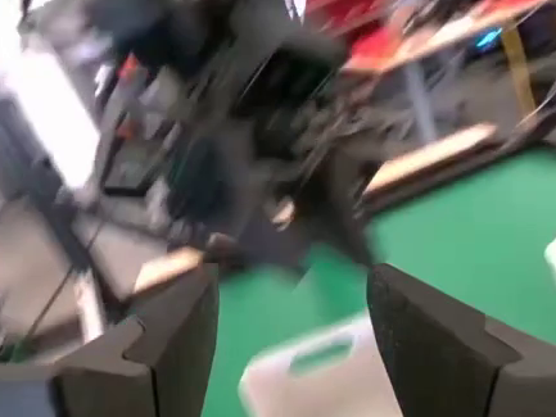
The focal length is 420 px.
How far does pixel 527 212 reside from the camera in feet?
1.70

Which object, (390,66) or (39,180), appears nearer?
(39,180)

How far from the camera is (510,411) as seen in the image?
0.187ft

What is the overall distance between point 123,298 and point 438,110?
3144mm

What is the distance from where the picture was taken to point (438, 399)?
74 mm

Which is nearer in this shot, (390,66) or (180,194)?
(180,194)

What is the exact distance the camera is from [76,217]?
0.59 m

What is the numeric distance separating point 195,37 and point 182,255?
567 mm

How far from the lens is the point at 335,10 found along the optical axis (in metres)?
3.57

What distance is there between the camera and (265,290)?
0.58 metres

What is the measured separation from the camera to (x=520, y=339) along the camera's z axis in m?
0.07

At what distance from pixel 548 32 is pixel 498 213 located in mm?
3475

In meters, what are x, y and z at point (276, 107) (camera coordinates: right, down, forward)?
(-0.001, -0.059, 0.243)

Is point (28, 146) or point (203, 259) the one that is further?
point (203, 259)

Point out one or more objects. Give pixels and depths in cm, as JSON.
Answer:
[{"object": "white plastic tub", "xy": [320, 374], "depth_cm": 35.6}]

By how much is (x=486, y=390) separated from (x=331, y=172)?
17.4cm

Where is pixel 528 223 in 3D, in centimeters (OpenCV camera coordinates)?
(28.9, 1.8, 49.8)

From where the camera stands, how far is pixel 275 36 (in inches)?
8.61
